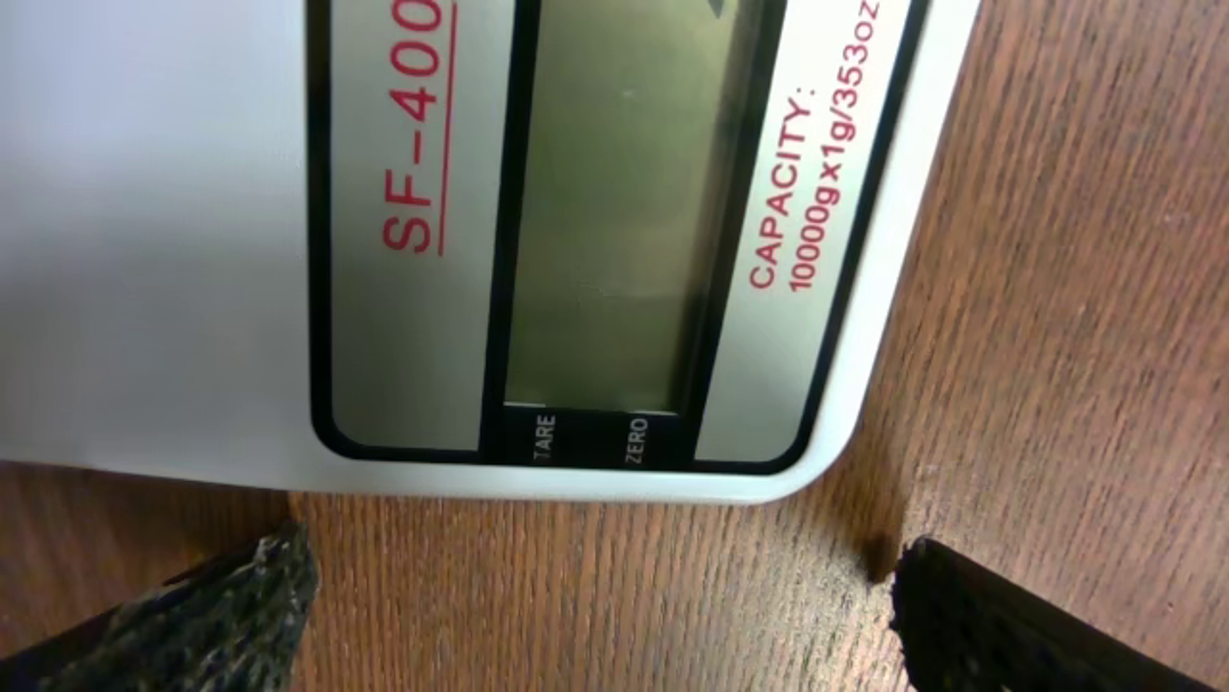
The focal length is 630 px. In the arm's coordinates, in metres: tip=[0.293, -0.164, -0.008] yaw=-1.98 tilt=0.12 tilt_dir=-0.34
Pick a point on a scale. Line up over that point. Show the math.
Scale: pixel (442, 247)
Spot straight below the gripper: (610, 554)
Offset right in the image ~ -0.016 m
Offset up in the image ~ 0.053 m
Image right, in the arm's axes = (cos(yaw), sin(yaw)) = (cos(-1.98), sin(-1.98)) = (-0.398, -0.917)
Image up, in the arm's axes = (-sin(yaw), cos(yaw)) = (0.917, -0.398)
Move = offset right * image right + offset up * image up = -0.016 * (-0.398, -0.917) + 0.053 * (0.917, -0.398) = (0.055, -0.006) m
New position = tip + move = (0.293, -0.164) + (0.055, -0.006) = (0.348, -0.170) m
Length of the move = sqrt(0.055**2 + (-0.006)**2) = 0.055 m
Already lined up (within 0.02 m)? 0.055 >= 0.02, so no
